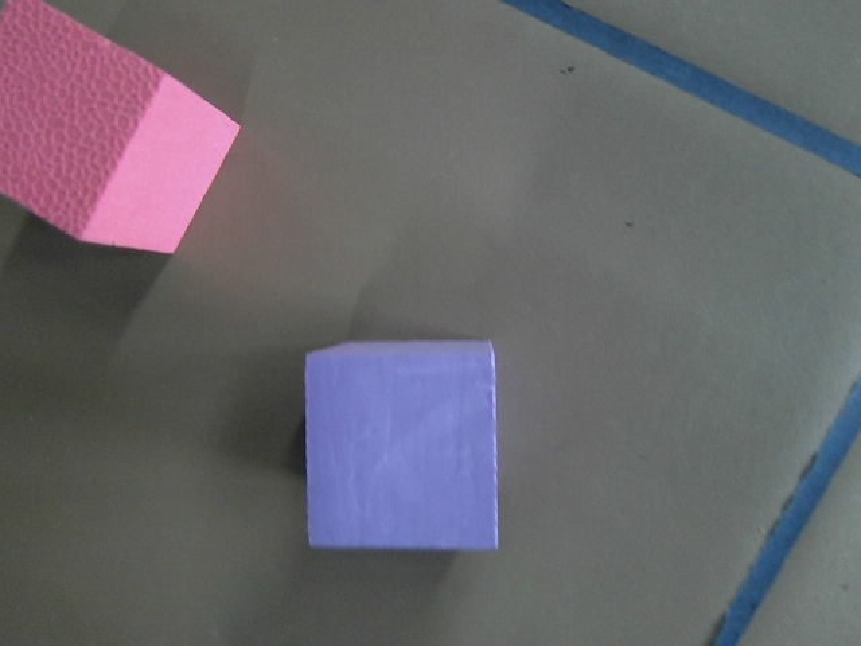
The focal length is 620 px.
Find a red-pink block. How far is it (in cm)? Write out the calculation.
Pixel: (112, 148)
Opposite edges: (40, 215), (131, 52)
Span in pixels = sqrt((131 - 40)**2 + (215 - 52)**2) = 187 px
Physical span ~ 6.0 cm
Depth = focal length * physical span / span in pixels = 620 * 6.0 / 187 = 19.9 cm
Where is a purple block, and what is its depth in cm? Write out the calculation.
Pixel: (401, 413)
Opposite edges: (307, 447), (495, 444)
Span in pixels = sqrt((495 - 307)**2 + (447 - 444)**2) = 188 px
Physical span ~ 5.9 cm
Depth = focal length * physical span / span in pixels = 620 * 5.9 / 188 = 19.5 cm
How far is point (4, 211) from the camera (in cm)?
26.7
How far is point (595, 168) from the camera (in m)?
0.24
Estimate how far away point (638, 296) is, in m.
0.24
